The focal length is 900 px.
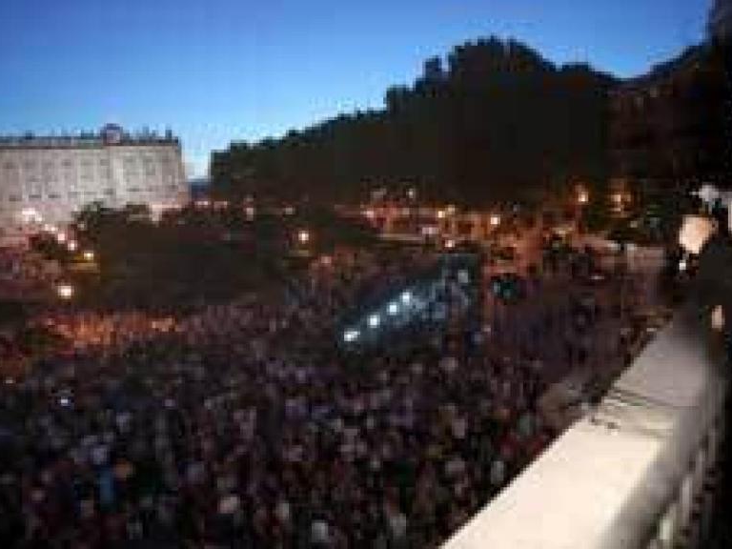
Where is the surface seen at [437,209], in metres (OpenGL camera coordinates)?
(5.54, 5.02, -68.88)

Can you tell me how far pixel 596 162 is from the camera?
205 feet

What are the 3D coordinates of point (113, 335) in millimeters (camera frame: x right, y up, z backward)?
(-9282, -2267, -33542)

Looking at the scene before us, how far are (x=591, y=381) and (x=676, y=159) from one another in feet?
46.8

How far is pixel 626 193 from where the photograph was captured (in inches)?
1646

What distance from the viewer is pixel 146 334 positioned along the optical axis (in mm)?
32983

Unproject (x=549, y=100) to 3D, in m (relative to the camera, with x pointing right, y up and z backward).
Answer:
(13.59, 12.89, -65.96)

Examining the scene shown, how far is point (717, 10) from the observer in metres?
26.8

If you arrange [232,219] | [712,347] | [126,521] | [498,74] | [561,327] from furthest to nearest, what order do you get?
[498,74], [232,219], [561,327], [126,521], [712,347]

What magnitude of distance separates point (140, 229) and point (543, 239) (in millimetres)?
23658

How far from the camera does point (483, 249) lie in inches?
1887

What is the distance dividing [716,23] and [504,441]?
1756 centimetres

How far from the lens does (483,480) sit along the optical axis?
12913mm

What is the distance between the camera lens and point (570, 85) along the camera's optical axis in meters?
67.1

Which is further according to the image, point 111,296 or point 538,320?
point 111,296

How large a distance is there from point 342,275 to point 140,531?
2775 cm

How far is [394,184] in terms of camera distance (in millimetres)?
74532

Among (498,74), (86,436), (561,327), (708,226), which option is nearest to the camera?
(708,226)

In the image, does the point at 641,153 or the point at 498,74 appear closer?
the point at 641,153

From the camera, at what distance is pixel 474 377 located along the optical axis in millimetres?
17548

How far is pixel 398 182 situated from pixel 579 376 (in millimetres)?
57525

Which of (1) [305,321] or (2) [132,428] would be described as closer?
(2) [132,428]

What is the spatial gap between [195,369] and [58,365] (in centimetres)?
650
